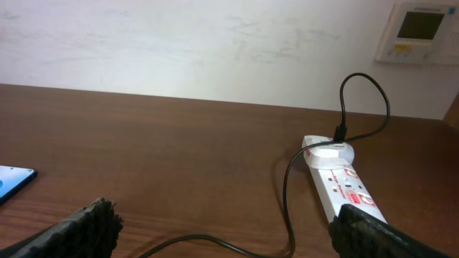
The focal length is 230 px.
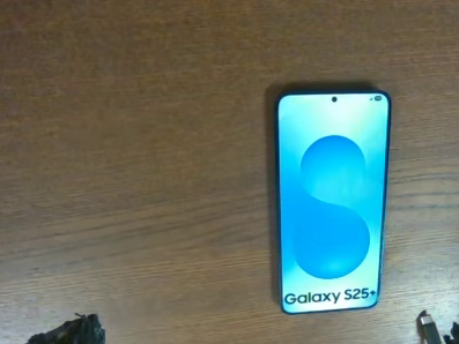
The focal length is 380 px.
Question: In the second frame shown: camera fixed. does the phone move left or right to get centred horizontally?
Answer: left

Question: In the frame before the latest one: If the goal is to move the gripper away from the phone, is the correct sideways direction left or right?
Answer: right

